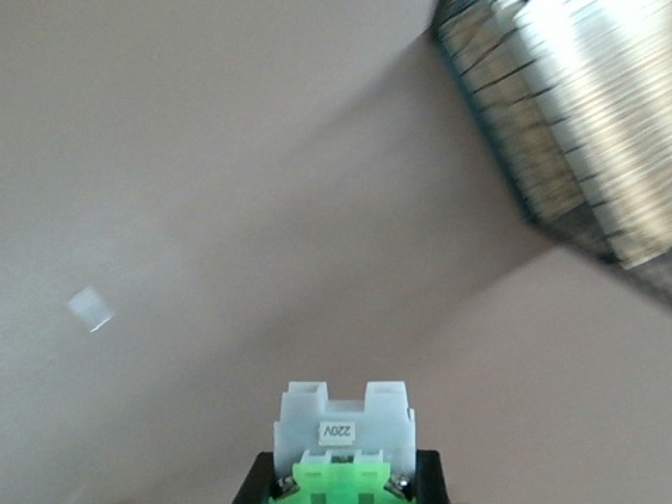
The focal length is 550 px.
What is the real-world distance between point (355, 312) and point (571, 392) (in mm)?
184

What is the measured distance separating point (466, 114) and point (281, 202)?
146 mm

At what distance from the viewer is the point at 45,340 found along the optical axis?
443 mm

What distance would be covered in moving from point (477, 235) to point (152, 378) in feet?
0.914

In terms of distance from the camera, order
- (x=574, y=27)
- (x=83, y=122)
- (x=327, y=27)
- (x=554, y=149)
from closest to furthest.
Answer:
(x=574, y=27) < (x=554, y=149) < (x=327, y=27) < (x=83, y=122)

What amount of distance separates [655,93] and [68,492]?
51.8cm

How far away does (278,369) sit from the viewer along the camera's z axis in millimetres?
431

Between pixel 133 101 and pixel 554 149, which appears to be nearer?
pixel 554 149

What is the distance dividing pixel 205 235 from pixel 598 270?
0.295 m

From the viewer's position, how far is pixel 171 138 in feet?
1.313

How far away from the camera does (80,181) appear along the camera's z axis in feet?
1.355

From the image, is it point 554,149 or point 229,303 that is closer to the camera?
point 554,149

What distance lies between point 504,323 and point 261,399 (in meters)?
0.201

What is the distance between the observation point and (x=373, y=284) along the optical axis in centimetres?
41.0

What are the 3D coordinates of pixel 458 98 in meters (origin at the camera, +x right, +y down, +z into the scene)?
(0.085, -0.106, 0.376)

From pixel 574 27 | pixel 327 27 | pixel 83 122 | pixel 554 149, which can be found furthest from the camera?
pixel 83 122

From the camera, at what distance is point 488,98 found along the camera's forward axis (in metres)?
0.324

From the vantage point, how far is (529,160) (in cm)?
31.7

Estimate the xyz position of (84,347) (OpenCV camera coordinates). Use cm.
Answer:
(-19.7, 7.5, 44.1)

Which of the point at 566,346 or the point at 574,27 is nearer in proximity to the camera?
the point at 574,27

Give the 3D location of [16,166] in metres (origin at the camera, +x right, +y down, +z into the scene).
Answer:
(-0.230, -0.061, 0.415)

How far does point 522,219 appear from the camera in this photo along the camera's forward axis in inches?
15.33

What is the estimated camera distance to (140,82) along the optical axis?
15.51 inches
